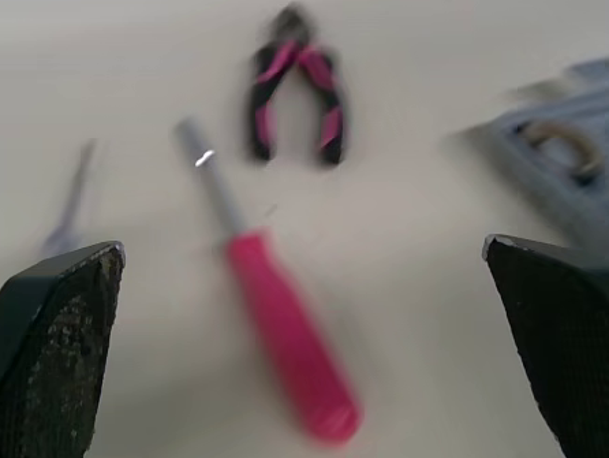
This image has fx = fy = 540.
[INFO] camera-to-pixel (348, 118) distance (centimetres): 29.6
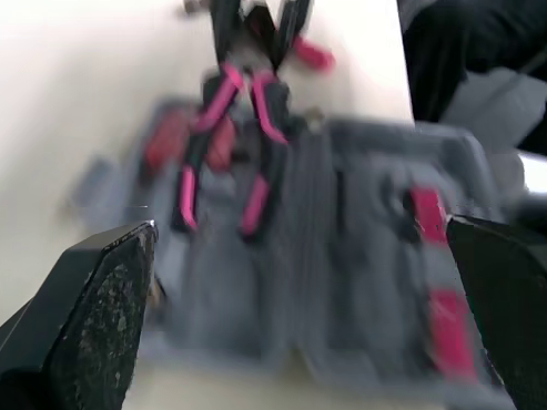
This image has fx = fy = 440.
[INFO] camera-to-pixel (525, 375) distance (centimetres): 7.6
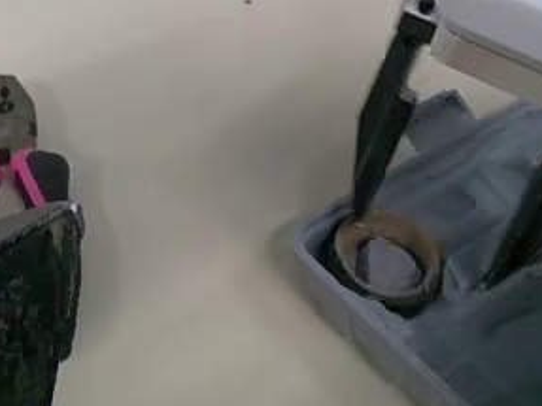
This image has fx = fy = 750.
[INFO] camera-to-pixel (14, 348) distance (centimetres): 7.7
